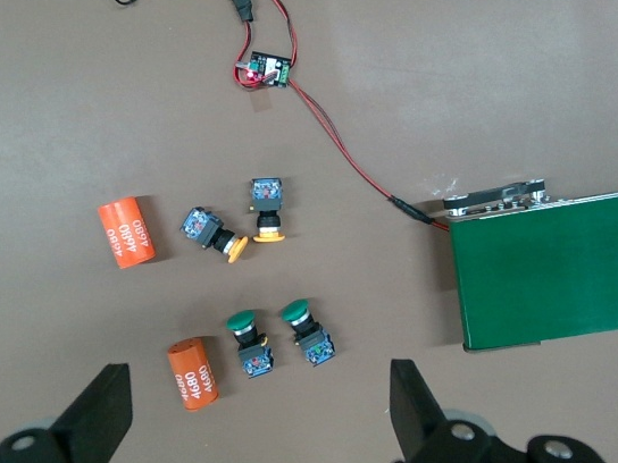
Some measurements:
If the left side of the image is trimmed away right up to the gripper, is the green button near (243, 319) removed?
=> yes
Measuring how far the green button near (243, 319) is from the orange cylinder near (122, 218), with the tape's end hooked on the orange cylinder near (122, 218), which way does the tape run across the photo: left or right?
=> right
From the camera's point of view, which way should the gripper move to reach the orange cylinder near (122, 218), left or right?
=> left
